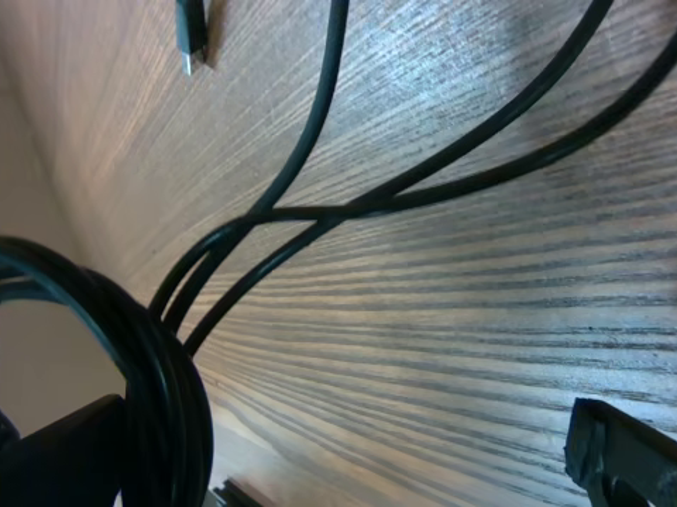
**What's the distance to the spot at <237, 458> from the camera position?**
0.447 m

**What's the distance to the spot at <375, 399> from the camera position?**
0.213 m

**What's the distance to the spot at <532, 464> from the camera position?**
0.150 m

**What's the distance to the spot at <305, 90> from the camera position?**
0.179 m

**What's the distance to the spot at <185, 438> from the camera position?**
0.094 m

